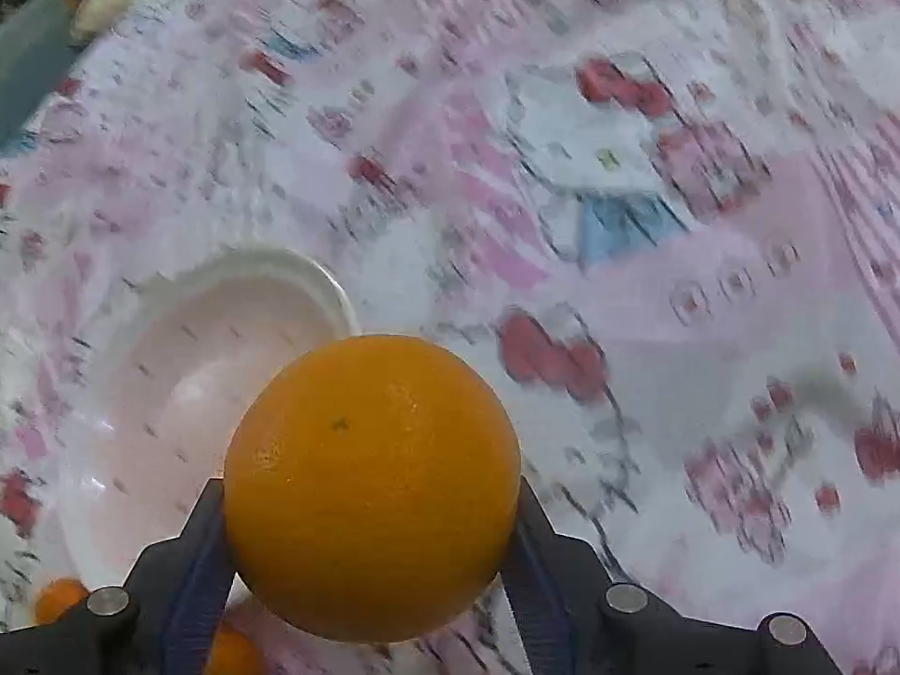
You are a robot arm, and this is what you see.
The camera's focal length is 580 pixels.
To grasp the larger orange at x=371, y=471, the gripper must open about 53 mm.
